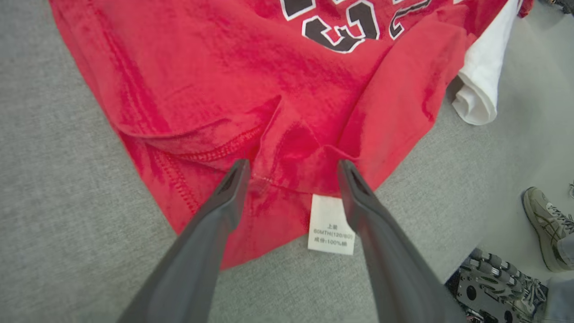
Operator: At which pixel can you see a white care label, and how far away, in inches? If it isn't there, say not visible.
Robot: (330, 224), 5.0 inches
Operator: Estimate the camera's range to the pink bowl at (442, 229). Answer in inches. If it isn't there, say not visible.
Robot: not visible
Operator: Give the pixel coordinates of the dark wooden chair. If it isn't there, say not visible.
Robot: not visible
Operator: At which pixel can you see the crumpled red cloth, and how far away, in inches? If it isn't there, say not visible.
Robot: (291, 152), 5.3 inches
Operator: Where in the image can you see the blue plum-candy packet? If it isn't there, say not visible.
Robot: not visible
